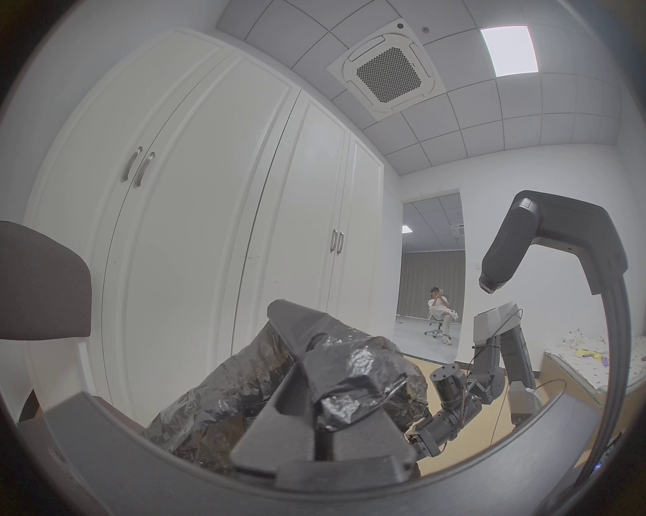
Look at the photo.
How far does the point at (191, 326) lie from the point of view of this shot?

Around 41.2 cm

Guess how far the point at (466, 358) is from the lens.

Around 155.7 cm

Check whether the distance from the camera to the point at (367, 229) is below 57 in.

Yep

